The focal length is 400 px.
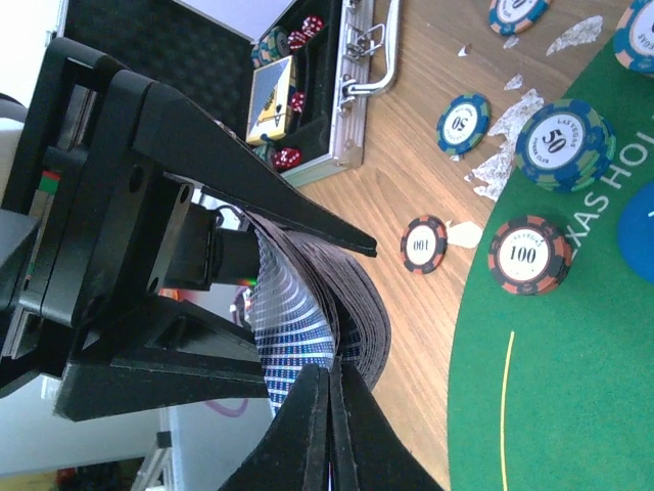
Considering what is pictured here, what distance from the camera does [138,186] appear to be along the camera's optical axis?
0.378 ft

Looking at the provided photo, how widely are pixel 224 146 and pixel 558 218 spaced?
0.168 m

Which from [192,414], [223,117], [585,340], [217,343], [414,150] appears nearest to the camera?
[217,343]

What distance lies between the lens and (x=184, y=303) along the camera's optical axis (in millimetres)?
168

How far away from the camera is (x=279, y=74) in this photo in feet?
1.479

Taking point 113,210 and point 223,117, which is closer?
point 113,210

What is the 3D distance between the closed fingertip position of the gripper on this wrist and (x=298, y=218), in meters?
0.049

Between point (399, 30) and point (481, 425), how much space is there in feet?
0.957

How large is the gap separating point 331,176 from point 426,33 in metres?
0.145

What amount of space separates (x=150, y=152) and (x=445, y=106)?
225mm

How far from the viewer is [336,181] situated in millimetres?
376

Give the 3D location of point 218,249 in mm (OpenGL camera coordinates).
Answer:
(-114, -2, -412)

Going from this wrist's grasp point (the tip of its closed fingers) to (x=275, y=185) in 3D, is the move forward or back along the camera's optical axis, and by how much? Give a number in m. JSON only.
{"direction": "forward", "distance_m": 0.020}

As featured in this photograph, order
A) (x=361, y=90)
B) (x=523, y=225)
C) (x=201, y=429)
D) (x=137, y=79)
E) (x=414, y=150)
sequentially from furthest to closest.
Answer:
(x=201, y=429)
(x=361, y=90)
(x=414, y=150)
(x=523, y=225)
(x=137, y=79)

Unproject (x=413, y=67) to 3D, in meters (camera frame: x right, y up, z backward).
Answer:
(0.065, 0.139, -0.306)

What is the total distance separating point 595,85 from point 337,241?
0.159m

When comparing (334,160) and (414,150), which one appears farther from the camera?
(334,160)

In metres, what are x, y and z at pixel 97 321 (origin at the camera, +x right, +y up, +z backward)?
(-0.076, -0.025, -0.131)

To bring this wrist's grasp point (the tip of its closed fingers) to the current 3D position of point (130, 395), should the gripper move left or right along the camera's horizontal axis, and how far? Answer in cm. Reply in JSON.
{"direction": "left", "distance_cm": 5.9}

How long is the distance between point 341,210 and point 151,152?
266 millimetres

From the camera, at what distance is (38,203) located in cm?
10.3

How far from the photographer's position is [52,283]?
0.104 m

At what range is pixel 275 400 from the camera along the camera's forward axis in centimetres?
12.1

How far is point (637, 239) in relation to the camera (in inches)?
6.49

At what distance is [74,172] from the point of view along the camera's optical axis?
0.101 m

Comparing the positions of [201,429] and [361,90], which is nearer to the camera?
[361,90]

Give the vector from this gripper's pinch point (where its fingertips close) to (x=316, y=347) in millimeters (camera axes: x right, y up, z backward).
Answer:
(-4, 7, -8)
